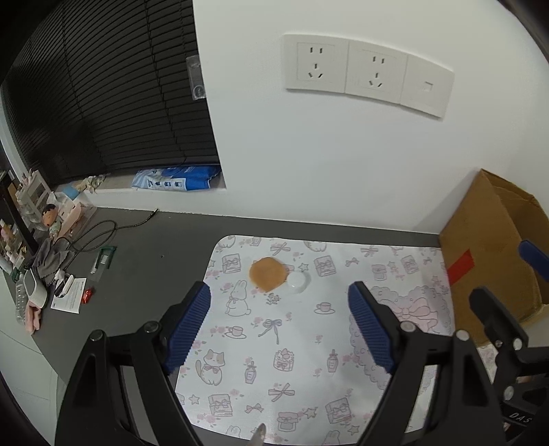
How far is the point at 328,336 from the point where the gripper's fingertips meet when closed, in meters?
0.246

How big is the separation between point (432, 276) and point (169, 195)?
636 millimetres

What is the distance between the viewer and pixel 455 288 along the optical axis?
1.028 feet

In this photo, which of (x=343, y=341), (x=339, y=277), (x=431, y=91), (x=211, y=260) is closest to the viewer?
(x=431, y=91)

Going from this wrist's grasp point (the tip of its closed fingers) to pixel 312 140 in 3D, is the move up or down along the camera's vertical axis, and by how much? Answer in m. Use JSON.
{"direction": "up", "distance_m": 0.173}

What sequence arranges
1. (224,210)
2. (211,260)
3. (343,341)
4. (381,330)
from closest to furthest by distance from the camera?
(381,330) → (343,341) → (211,260) → (224,210)

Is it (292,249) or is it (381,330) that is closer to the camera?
(381,330)

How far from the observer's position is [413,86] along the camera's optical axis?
0.670ft

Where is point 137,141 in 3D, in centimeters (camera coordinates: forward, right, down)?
(38.7, -33.8, -20.2)

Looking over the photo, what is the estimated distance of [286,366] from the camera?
0.922 feet

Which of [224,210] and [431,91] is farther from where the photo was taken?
[224,210]

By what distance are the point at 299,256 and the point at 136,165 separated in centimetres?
47.1

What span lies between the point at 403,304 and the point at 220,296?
34.7 cm

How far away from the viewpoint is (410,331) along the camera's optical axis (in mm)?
64

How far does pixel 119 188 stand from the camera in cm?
46.4

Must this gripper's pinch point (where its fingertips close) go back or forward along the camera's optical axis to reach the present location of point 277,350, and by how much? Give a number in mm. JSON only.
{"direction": "forward", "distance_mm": 168}

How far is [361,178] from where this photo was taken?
0.358 meters

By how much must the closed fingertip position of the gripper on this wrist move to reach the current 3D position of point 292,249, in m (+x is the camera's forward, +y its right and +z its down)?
(0.293, 0.025, 0.012)

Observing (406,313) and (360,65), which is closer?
(360,65)

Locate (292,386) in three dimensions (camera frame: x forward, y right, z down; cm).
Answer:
(25.8, 2.0, 24.8)

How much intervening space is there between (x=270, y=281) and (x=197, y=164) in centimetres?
29.5

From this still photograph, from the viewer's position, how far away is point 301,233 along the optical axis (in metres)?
0.451

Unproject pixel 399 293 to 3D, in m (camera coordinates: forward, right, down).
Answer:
(0.348, 0.234, 0.130)

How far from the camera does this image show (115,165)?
447mm

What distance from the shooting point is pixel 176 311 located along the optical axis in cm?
8.2

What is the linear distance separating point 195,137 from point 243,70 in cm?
19.2

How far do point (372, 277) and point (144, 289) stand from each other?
1.534 feet
